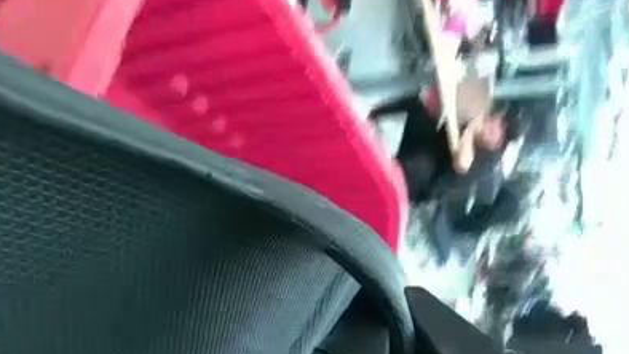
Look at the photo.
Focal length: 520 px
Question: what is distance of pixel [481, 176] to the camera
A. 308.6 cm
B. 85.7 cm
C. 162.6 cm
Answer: A

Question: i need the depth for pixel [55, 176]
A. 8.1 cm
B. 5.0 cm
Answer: A

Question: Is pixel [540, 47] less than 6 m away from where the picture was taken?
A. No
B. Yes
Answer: B

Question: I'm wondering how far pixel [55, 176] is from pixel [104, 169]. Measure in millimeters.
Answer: 7 mm.

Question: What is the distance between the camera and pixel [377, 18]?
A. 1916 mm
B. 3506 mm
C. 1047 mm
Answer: B

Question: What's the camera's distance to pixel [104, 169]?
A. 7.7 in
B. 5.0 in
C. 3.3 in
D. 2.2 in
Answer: C

